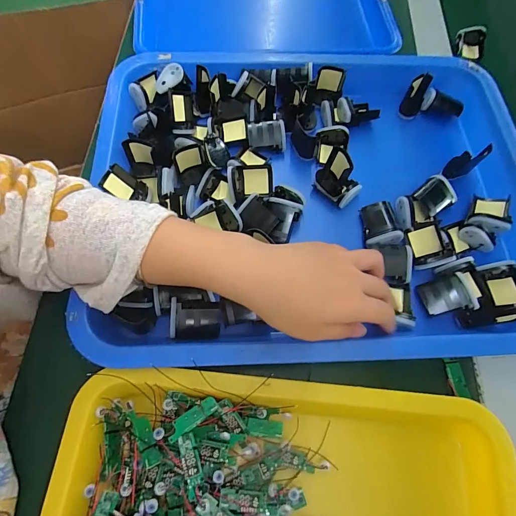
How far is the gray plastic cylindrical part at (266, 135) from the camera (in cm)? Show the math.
Edges: (247, 135), (285, 135)
Real size ≈ 4.2 cm
Apparent size = 285 - 247 = 38 px
Focal length ≈ 330 px
Depth = focal length × real size / apparent size = 330 × 4.2 / 38 = 36.5 cm
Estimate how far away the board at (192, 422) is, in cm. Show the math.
Edges: (168, 439), (217, 402)
Real size ≈ 4.7 cm
Apparent size = √((217 - 168)² + (439 - 402)²) = 61 px
Depth = focal length × real size / apparent size = 330 × 4.7 / 61 = 25.4 cm
